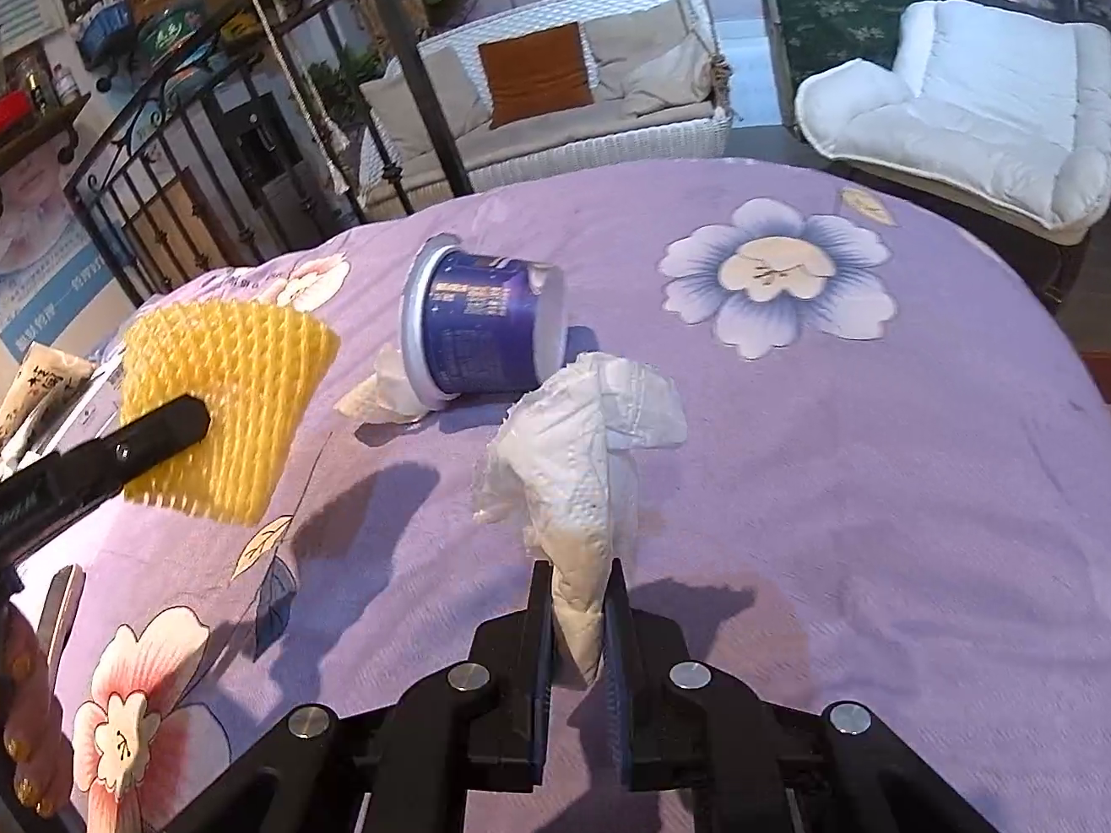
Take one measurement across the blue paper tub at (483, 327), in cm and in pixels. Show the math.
Actual size ≈ 7.0 cm
Edge pixels: (482, 253), (482, 397)
Size in the image = 397 - 253 = 144 px
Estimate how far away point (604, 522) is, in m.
0.103
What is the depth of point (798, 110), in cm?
91.4
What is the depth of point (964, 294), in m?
0.213
